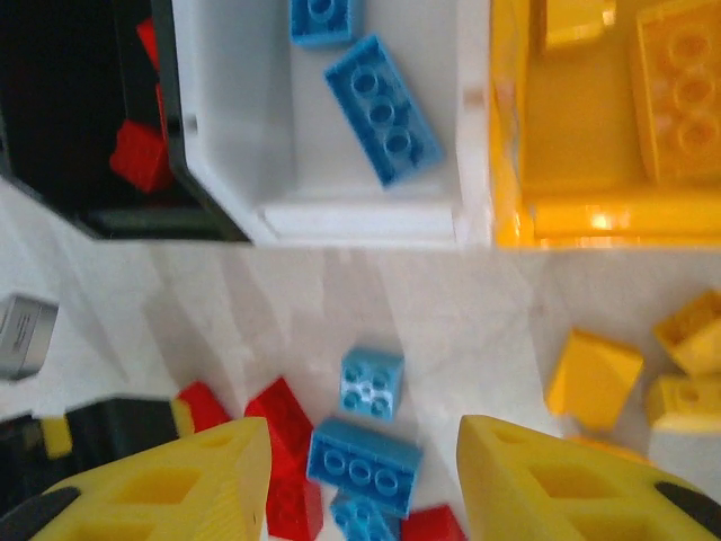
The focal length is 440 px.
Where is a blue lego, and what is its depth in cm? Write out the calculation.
Location: (401, 145)
Edges: (350, 51), (416, 174)
Size in the image = sqrt((416 - 350)^2 + (174 - 51)^2) = 140 px
Real size: about 6.4 cm
Depth = focal length * real size / size in the image = 440 * 6.4 / 140 = 20.1 cm
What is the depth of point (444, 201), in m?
0.18
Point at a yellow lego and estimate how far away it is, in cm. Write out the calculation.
Location: (599, 369)
Edges: (578, 421), (610, 340)
Size in the image = sqrt((610 - 578)^2 + (421 - 340)^2) = 87 px
Real size: about 4.2 cm
Depth = focal length * real size / size in the image = 440 * 4.2 / 87 = 21.2 cm
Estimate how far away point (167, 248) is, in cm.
29.8
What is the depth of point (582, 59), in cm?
18.9
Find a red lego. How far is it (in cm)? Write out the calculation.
Location: (276, 405)
Edges: (265, 390), (302, 474)
Size in the image = sqrt((302 - 265)^2 + (474 - 390)^2) = 92 px
Real size: about 5.6 cm
Depth = focal length * real size / size in the image = 440 * 5.6 / 92 = 26.8 cm
